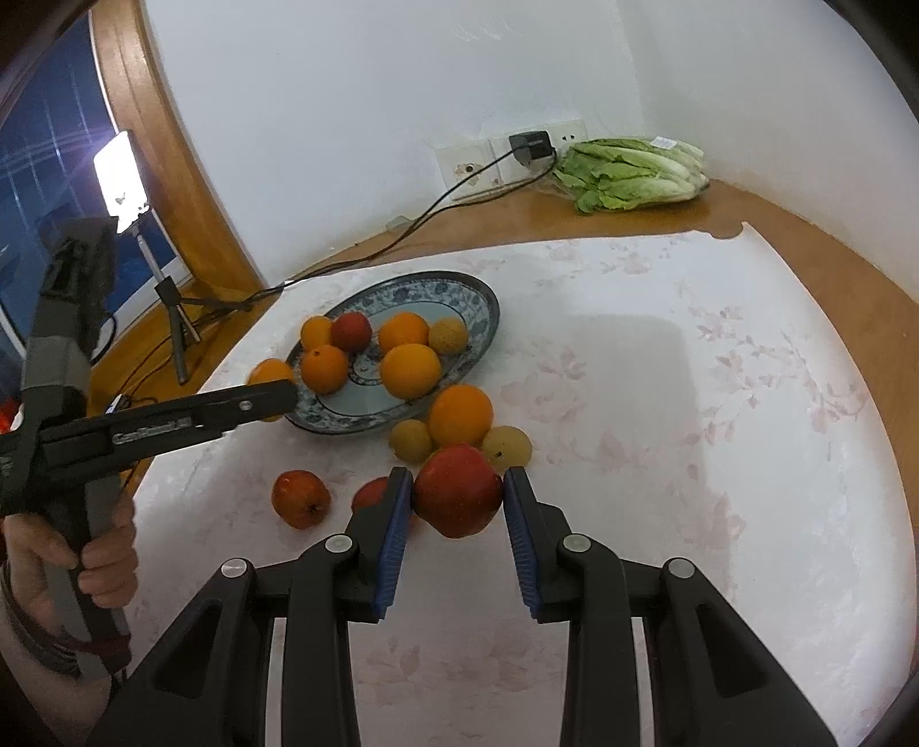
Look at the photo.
grip width for the red apple at pixel (458, 488) - 1.1in
the charger or the round blue-patterned ceramic plate in front - the round blue-patterned ceramic plate
the red apple at pixel (458, 488) observed depth - 4.3in
